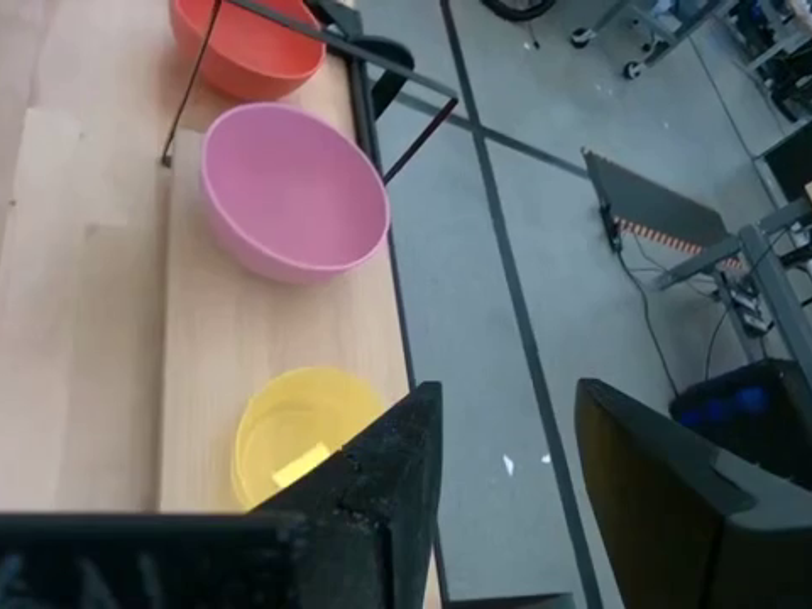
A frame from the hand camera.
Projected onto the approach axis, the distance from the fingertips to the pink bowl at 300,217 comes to 370 millimeters.
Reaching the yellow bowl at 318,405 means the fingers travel 112 millimeters to the left, 153 millimeters down and 257 millimeters forward.
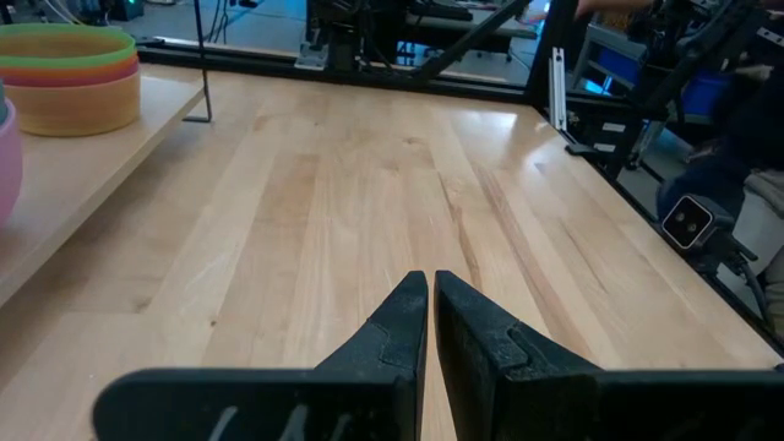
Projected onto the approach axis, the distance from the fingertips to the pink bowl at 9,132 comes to 115 millimeters.
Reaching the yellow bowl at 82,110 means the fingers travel 270 millimeters to the left, 33 millimeters up and 239 millimeters forward.
